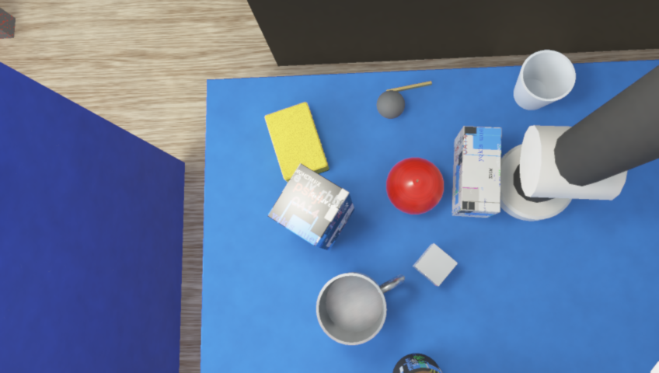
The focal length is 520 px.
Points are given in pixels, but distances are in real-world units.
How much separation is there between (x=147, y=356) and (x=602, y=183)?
1.091 m

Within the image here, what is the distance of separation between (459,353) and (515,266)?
0.148 meters

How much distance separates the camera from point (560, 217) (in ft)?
2.482

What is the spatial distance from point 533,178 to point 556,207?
0.159m

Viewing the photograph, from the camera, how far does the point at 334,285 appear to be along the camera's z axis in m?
0.764

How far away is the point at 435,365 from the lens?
0.678 metres

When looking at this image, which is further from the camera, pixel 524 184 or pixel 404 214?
pixel 404 214

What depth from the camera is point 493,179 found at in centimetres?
69.1

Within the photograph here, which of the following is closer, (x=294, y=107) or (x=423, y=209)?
(x=423, y=209)

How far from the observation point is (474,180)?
693 mm

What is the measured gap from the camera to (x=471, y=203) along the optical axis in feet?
2.260

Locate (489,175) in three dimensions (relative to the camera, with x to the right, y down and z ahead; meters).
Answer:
(0.214, -0.015, 0.692)

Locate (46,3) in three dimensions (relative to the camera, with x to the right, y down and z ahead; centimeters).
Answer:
(-91.1, -58.9, 166.3)

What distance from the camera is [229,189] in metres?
0.803

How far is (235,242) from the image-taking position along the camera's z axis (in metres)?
0.790

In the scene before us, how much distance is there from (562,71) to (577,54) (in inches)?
34.86

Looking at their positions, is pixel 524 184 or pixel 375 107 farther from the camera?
pixel 375 107
